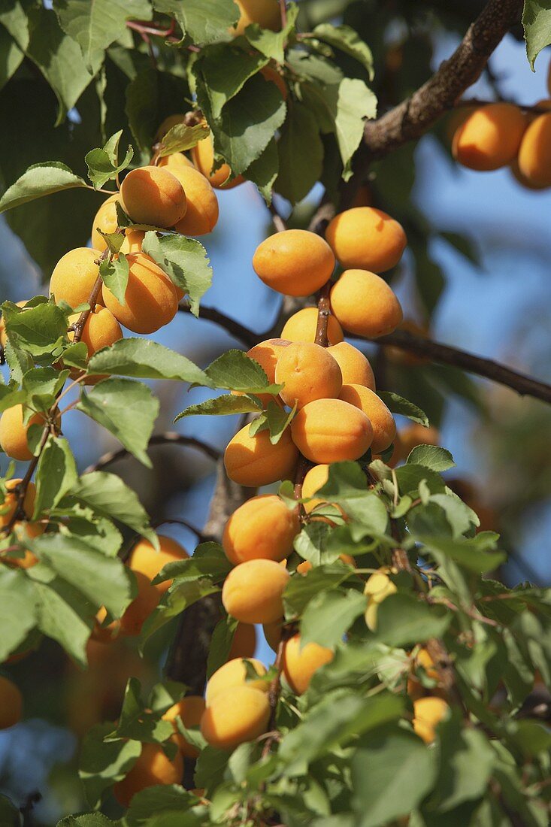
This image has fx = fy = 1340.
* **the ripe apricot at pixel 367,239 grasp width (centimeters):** 4
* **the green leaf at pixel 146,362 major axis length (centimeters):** 5
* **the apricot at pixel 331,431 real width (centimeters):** 4
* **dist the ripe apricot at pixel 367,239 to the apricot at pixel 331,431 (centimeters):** 20
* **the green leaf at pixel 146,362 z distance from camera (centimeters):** 64
